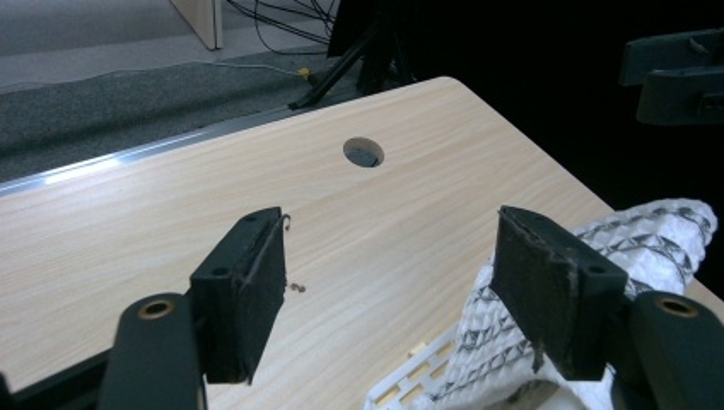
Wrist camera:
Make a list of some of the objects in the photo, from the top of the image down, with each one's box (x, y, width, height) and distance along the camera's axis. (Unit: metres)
1. black tripod: [289, 0, 124, 109], 1.354 m
2. white plastic basket: [364, 326, 92, 84], 0.281 m

